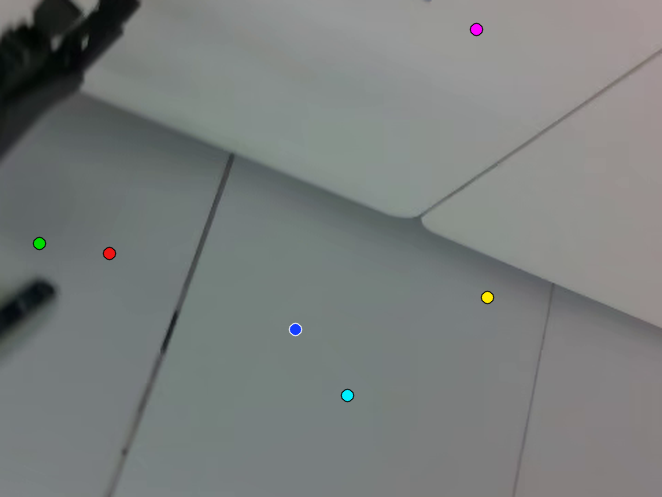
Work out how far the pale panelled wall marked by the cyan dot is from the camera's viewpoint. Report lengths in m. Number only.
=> 0.790
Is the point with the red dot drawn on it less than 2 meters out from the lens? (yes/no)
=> yes
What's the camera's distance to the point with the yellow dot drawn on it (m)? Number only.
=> 0.871
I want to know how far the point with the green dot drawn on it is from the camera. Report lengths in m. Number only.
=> 0.745
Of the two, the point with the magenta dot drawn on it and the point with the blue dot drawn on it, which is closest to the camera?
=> point with the magenta dot drawn on it
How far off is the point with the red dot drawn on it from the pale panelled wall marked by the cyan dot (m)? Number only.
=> 0.258
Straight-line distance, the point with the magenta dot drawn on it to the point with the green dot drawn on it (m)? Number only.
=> 0.426
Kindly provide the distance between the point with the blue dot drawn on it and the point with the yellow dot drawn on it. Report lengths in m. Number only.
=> 0.213
